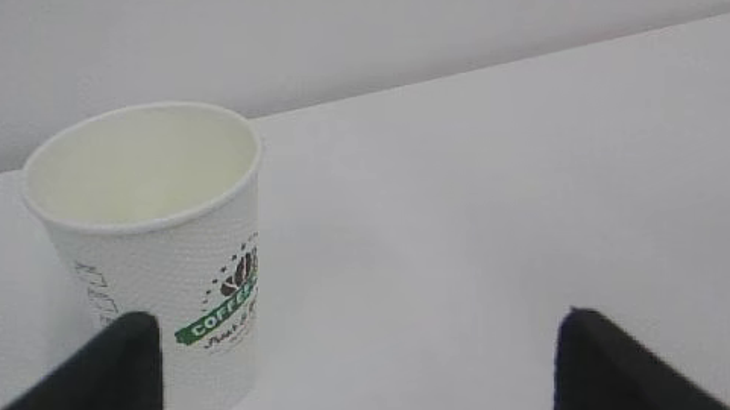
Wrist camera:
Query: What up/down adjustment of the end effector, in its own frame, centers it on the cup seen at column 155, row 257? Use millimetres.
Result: Down 43 mm
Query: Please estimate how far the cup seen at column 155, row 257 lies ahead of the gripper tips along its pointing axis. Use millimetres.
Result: ~127 mm
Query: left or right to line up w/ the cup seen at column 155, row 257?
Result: Left
